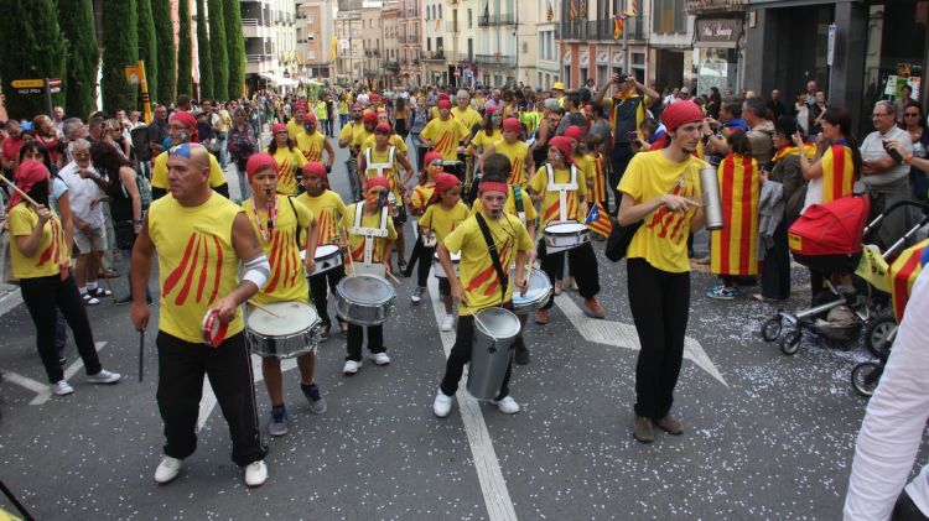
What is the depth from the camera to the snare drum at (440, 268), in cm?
734.6
